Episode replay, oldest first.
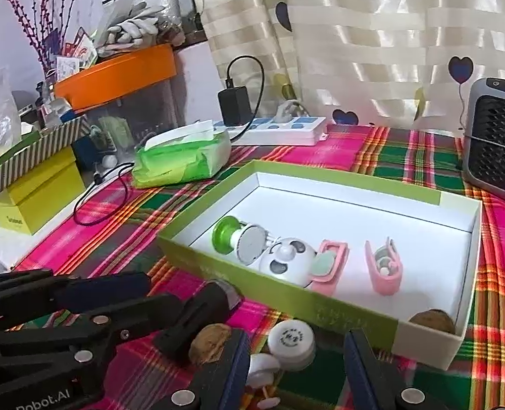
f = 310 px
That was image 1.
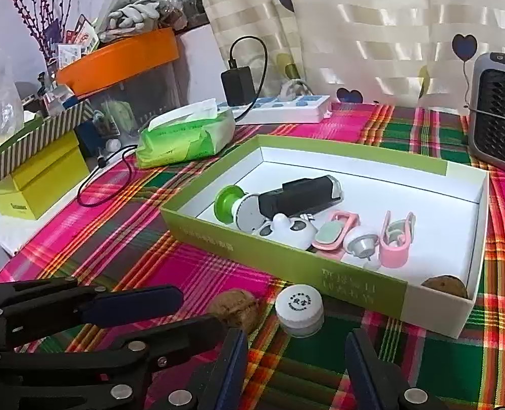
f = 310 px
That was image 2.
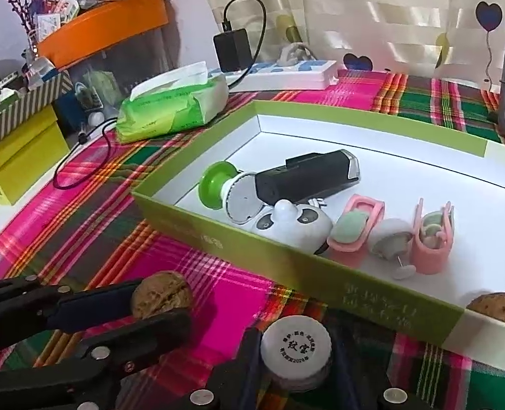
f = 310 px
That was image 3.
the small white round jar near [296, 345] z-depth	0.103 m
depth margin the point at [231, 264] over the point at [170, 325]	0.056 m
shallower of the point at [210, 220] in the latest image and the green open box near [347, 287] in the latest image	the green open box near [347, 287] in the latest image
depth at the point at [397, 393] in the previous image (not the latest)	0.067 m
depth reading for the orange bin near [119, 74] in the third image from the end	0.503 m
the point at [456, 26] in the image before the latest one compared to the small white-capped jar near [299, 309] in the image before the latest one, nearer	the small white-capped jar near [299, 309] in the image before the latest one
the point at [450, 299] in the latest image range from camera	0.126 m
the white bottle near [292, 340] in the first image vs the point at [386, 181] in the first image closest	the white bottle near [292, 340] in the first image
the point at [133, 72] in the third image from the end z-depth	0.522 m
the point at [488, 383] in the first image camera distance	0.117 m
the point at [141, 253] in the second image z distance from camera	0.272 m
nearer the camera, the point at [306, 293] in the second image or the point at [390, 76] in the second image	the point at [306, 293] in the second image
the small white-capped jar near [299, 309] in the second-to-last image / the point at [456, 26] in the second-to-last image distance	0.449 m
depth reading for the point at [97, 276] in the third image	0.199 m
